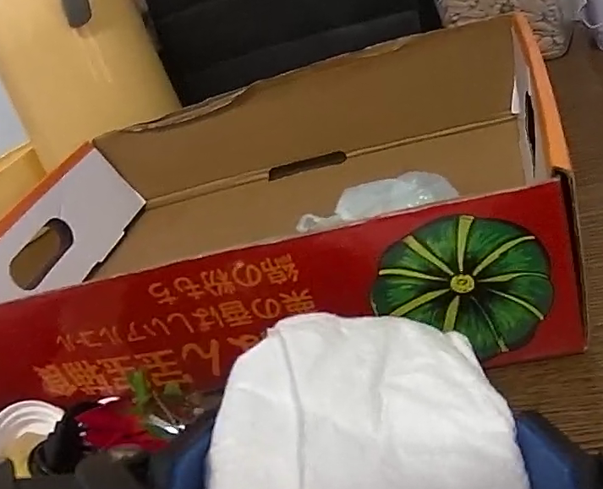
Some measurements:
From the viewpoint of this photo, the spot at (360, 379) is 11.5 cm away.
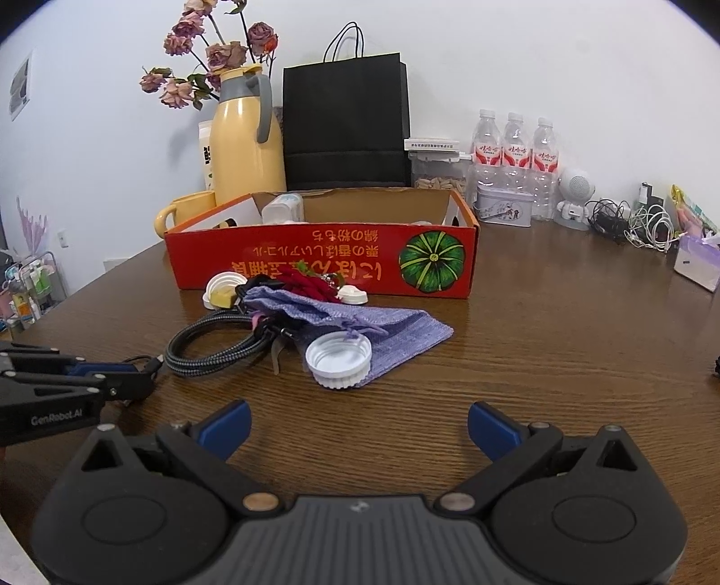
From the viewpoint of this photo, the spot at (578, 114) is 50.3 cm away.
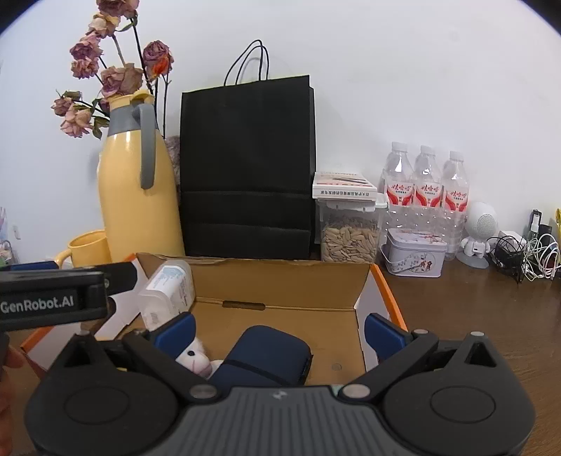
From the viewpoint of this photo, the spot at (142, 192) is 34.0 cm away.
